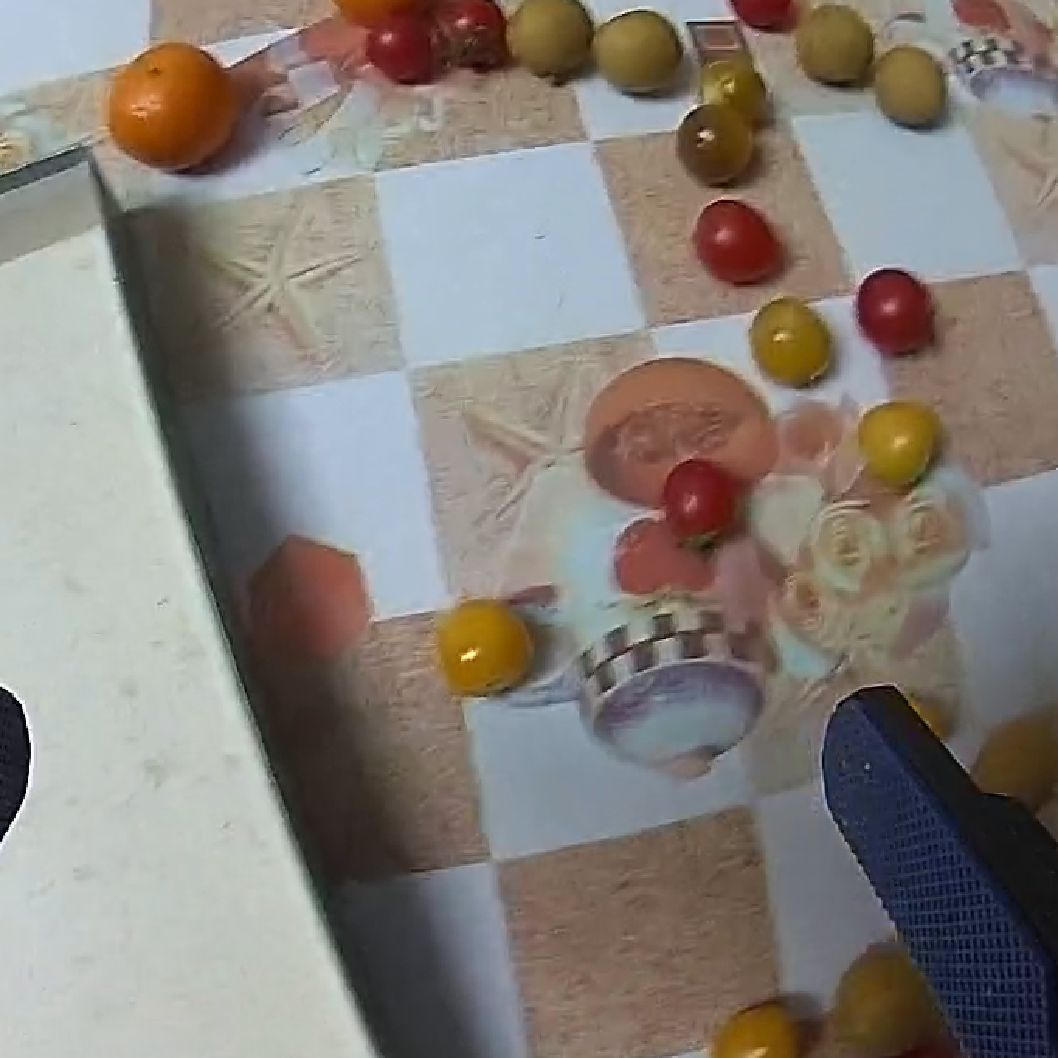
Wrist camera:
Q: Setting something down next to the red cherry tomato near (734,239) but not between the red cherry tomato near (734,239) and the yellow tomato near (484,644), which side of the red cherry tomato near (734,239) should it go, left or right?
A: right
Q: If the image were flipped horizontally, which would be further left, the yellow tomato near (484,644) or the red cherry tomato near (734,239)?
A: the red cherry tomato
